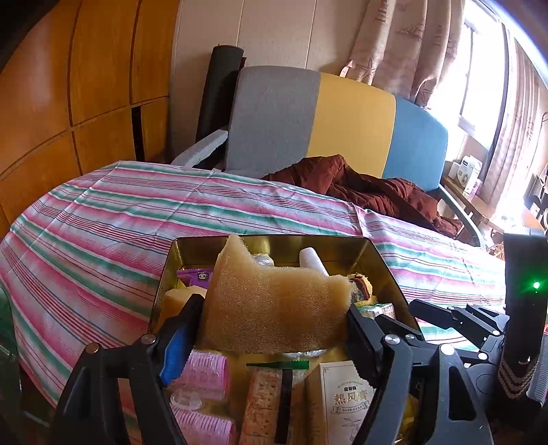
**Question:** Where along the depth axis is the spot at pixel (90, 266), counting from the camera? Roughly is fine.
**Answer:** It's roughly 10 in from the lens.

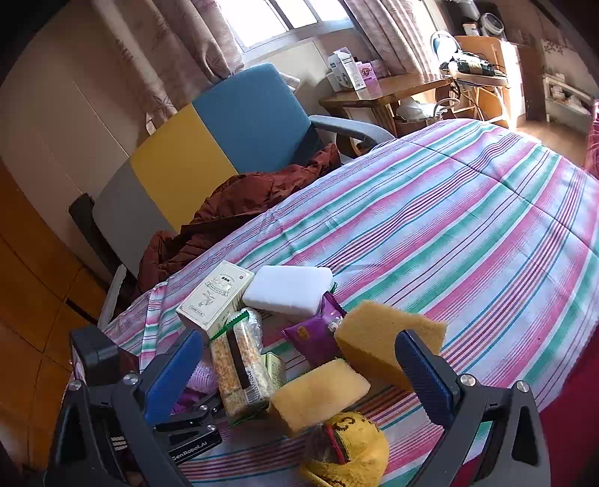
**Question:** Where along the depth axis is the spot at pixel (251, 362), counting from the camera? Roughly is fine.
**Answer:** It's roughly 8 in from the lens.

